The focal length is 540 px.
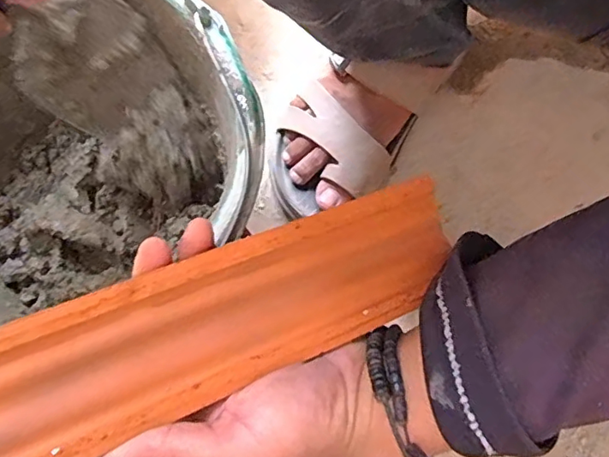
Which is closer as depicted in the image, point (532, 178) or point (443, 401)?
point (443, 401)

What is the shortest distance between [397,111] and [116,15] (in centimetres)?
23.5

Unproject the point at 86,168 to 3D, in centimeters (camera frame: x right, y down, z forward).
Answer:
(-16.4, -4.6, 40.8)

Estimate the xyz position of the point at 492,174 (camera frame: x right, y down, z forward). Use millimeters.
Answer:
(170, -49, 473)

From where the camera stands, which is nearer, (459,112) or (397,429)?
(397,429)

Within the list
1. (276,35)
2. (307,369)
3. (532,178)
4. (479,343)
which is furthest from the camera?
(276,35)

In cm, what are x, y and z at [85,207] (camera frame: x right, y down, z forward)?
(-16.8, -1.8, 42.1)

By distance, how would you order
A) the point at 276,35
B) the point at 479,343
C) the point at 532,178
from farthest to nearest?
1. the point at 276,35
2. the point at 532,178
3. the point at 479,343

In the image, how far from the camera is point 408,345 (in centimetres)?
24.3

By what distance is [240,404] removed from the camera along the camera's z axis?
0.756ft

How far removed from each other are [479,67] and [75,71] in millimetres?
358

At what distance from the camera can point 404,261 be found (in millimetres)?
272

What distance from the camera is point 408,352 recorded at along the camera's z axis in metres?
0.240

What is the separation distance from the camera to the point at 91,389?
230mm

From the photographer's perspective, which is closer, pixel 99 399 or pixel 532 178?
pixel 99 399

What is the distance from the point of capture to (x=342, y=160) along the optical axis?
1.420 ft

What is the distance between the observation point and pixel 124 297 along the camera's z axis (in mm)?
234

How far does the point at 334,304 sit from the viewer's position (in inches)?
10.23

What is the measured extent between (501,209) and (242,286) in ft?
0.953

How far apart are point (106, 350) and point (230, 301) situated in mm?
54

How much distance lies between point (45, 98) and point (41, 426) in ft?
0.732

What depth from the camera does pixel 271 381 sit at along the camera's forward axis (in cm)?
23.5

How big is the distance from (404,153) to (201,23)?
0.228 meters
